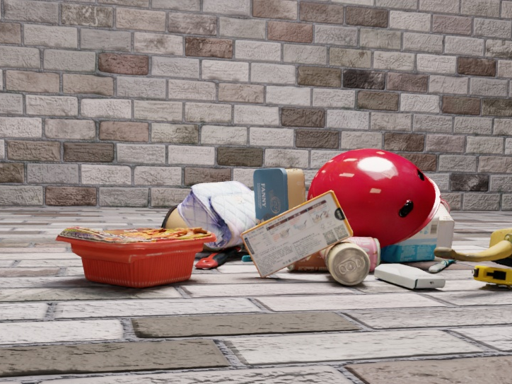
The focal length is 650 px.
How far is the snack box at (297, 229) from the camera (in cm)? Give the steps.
Edges: (250, 256), (343, 211)
Actual span across the line of sight ≈ 15.4 cm
Apparent span = sqrt((343 - 250)^2 + (256 - 211)^2) = 103 px
Depth = focal length * actual span / apparent span = 650 * 15.4 / 103 = 97.2 cm
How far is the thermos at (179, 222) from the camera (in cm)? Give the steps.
Edges: (171, 207), (216, 252)
Actual span across the line of sight ≈ 12.9 cm
Apparent span = sqrt((216 - 171)^2 + (252 - 207)^2) = 64 px
Depth = focal length * actual span / apparent span = 650 * 12.9 / 64 = 131.0 cm
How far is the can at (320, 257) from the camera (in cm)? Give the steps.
Edges: (287, 267), (375, 267)
Actual span across the line of sight ≈ 14.4 cm
Apparent span = 375 - 287 = 88 px
Depth = focal length * actual span / apparent span = 650 * 14.4 / 88 = 106.4 cm
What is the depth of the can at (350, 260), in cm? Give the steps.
Edges: (347, 241), (347, 286)
Actual span across the line of sight ≈ 6.7 cm
Apparent span = 286 - 241 = 45 px
Depth = focal length * actual span / apparent span = 650 * 6.7 / 45 = 96.8 cm
